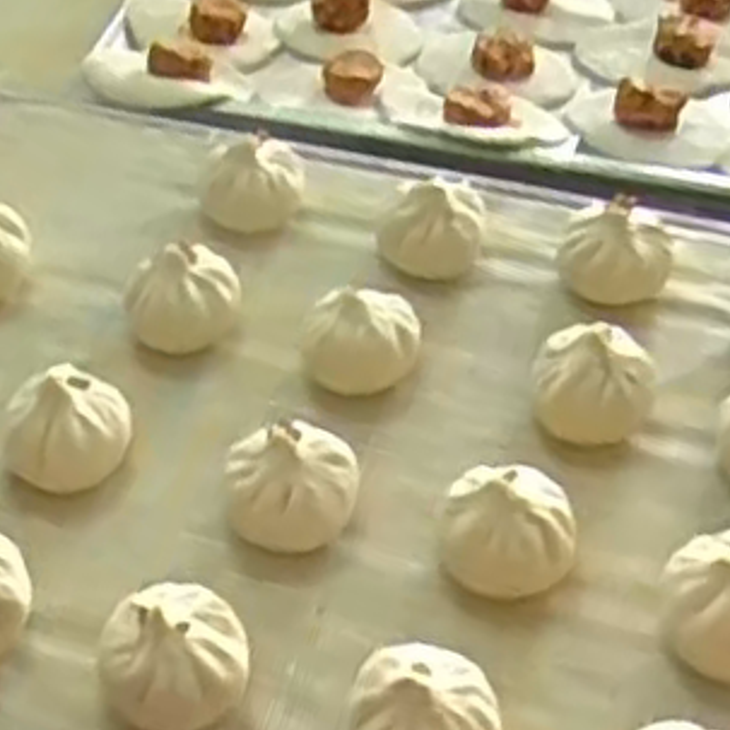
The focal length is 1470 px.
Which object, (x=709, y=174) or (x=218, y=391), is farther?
(x=709, y=174)

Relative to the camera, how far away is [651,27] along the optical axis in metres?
0.986

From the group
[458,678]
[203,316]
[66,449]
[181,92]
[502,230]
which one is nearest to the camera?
[458,678]

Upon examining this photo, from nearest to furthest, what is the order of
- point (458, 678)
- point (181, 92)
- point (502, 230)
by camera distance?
point (458, 678) < point (502, 230) < point (181, 92)

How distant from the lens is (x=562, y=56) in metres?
0.952

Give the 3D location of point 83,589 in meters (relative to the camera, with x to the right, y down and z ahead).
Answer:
(-0.115, 0.090, 0.605)

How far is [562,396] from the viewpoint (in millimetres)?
660

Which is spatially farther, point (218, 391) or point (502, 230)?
point (502, 230)

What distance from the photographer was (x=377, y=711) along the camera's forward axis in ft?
1.777

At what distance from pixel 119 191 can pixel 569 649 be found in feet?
1.124

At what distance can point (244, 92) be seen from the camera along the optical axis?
865 mm

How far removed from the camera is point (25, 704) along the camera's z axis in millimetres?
562

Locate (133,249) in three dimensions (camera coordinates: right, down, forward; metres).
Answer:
(-0.118, -0.059, 0.742)

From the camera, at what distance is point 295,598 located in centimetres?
60.6

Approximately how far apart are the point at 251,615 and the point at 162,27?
0.449 metres

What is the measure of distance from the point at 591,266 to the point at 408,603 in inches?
8.28

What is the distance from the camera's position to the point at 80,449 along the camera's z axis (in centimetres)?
61.6

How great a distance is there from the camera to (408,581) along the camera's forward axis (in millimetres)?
611

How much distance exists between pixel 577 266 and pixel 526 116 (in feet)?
0.635

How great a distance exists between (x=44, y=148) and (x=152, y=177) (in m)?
0.066

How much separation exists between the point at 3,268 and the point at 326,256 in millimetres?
163

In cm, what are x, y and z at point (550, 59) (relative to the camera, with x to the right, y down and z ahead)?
(12.0, -19.8, 94.2)

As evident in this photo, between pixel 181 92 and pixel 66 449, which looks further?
pixel 181 92
